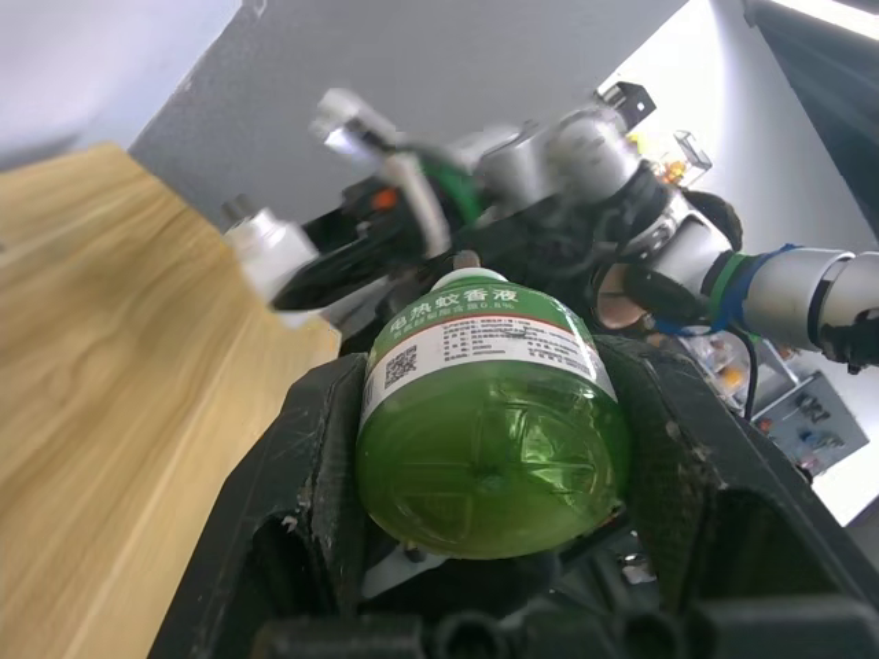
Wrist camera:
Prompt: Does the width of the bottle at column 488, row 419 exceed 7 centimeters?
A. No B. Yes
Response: A. No

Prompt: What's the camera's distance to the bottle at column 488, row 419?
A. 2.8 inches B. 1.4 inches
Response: A. 2.8 inches

